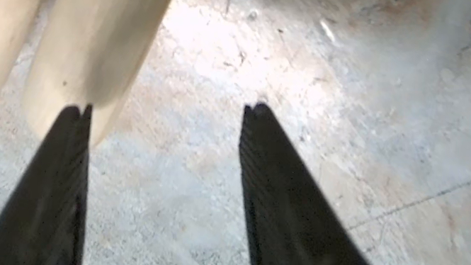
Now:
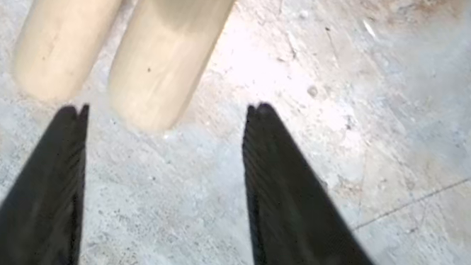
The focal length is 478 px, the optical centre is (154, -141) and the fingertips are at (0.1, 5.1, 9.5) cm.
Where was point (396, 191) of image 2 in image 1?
[352, 208]
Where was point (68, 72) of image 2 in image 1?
out of view
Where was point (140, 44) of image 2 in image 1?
[55, 53]
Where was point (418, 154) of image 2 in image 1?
[378, 169]
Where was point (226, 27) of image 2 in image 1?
[162, 29]
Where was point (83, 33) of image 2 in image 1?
out of view
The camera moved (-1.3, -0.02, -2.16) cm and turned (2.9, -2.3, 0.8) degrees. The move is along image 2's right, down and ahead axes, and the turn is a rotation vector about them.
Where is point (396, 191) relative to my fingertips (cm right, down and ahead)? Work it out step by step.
In image 1: (352, 208)
Lens distortion: small
Corrected for the turn = (352, 208) rotated by (-2.9, 2.3, -0.8) degrees = (389, 250)
Shift in y = 250 - 191 = 59 px
Pixels from centre = 250 - (-141) = 391 px
Depth = (focal length · move down - pixels from centre · move ahead) / shift = (478 · (-0.02) - 391 · (-2.16)) / 59 = (-9.56 - (-844.56)) / 59 = 835 / 59 = 14.2 cm
Right of the camera ≈ 7.2 cm
Down from the camera ≈ 9.2 cm
From the fingertips = (right, down, depth) - fingertips = (7.2, 9.2, 14.2) - (0.1, 5.1, 9.5) = (7.1, 4.1, 4.7) cm
Between the fingers? no
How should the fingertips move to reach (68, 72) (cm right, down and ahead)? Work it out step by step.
In image 1: out of view, so can't triangulate
Depth ≈ 13.3 cm
Right of the camera ≈ -2.4 cm
Down from the camera ≈ 5.6 cm
From the fingertips = (right, down, depth) - fingertips = (-2.4, 5.6, 13.3) - (0.1, 5.1, 9.5) = (-2.5, 0.5, 3.8) cm
Between the fingers? no
